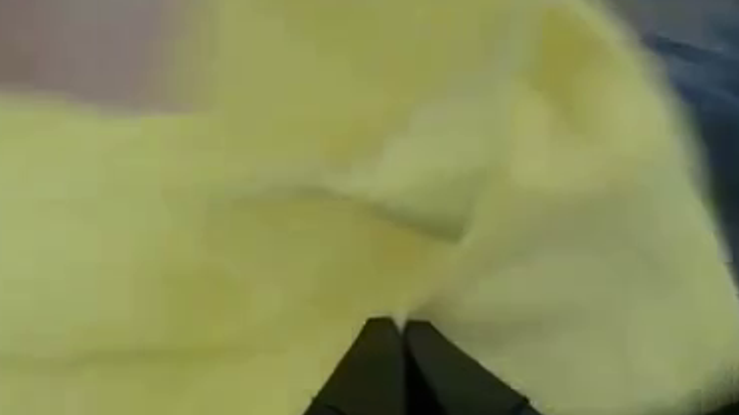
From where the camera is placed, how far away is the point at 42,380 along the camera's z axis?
20.2cm

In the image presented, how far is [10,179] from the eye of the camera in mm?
238

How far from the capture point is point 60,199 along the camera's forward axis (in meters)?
0.235

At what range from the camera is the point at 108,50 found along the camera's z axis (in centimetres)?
30.2

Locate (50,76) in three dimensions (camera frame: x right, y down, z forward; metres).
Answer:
(-0.142, -0.058, 0.285)

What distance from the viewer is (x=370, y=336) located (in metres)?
0.097

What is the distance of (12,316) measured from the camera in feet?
0.689

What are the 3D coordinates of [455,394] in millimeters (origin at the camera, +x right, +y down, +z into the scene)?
(10, 23, 77)

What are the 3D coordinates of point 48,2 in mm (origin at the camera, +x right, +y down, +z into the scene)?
(-155, -98, 311)

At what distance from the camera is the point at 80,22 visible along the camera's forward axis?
0.309 m

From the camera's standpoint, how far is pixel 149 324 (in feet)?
0.708

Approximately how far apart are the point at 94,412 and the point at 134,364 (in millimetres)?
19

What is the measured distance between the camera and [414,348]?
93mm
